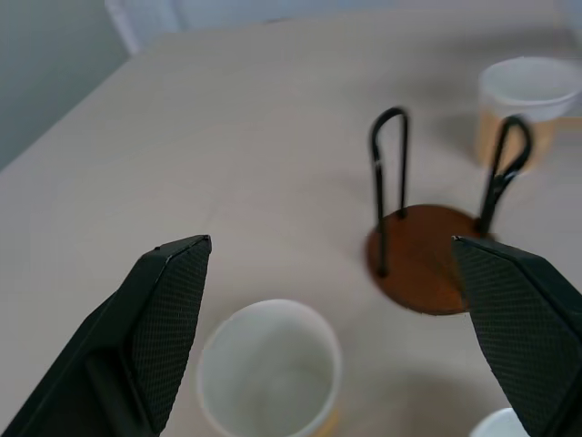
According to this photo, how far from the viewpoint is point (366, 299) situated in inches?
11.02

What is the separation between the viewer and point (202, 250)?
0.10 meters

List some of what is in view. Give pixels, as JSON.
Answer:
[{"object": "holder", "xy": [427, 263]}]

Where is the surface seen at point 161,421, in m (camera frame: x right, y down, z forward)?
(-0.026, 0.040, 0.070)

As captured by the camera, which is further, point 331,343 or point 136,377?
point 331,343

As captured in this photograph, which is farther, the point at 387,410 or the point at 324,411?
the point at 387,410

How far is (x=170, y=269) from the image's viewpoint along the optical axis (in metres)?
0.07

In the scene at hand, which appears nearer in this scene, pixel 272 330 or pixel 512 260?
pixel 512 260

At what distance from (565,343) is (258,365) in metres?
0.20

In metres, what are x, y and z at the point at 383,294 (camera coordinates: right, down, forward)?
(0.072, 0.059, 0.280)

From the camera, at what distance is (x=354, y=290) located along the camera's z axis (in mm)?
286

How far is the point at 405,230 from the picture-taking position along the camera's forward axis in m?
0.31

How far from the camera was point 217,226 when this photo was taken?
359 millimetres

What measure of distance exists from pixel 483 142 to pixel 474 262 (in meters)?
0.28

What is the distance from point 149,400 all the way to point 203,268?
3.8 cm

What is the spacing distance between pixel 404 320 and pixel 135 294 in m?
0.23

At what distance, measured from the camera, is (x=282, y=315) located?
0.21 m

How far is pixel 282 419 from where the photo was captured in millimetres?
229
